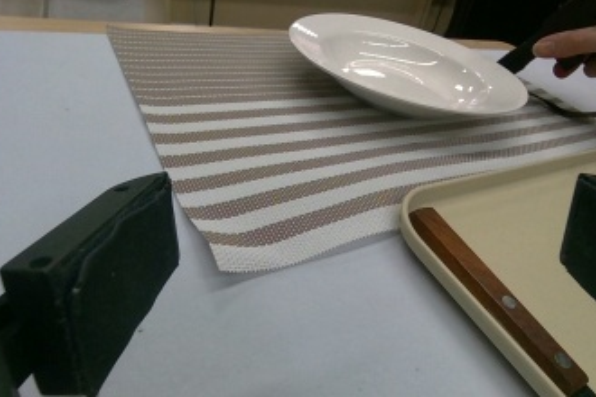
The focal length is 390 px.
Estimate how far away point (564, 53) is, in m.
0.361
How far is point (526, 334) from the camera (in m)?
0.153
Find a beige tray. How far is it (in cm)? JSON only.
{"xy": [502, 208], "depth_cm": 23.9}
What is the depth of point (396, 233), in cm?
20.4
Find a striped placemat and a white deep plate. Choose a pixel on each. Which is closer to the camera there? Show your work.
Striped placemat: at (297, 165), depth ≈ 23.2 cm
White deep plate: at (410, 71), depth ≈ 39.7 cm
Depths: 23.2 < 39.7
Answer: striped placemat
